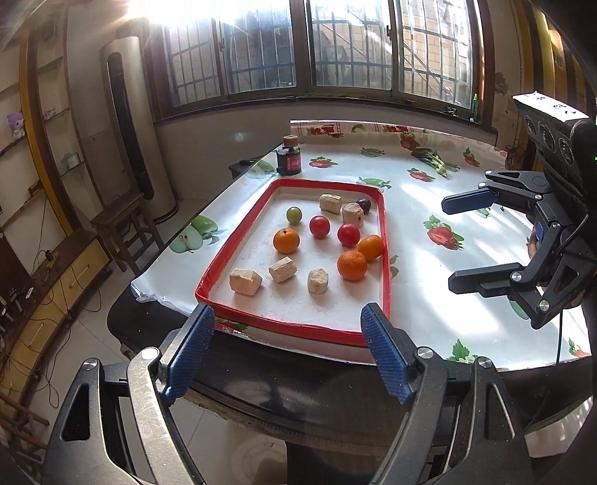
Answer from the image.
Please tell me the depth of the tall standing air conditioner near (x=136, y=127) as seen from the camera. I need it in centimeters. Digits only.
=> 135.8
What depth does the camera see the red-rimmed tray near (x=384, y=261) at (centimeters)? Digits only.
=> 26.5
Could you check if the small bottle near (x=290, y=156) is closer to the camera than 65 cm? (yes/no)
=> Yes
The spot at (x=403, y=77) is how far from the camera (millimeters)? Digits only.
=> 1094
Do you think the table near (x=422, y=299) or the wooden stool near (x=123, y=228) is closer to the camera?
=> table
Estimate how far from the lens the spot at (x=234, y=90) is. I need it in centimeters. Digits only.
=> 154.9
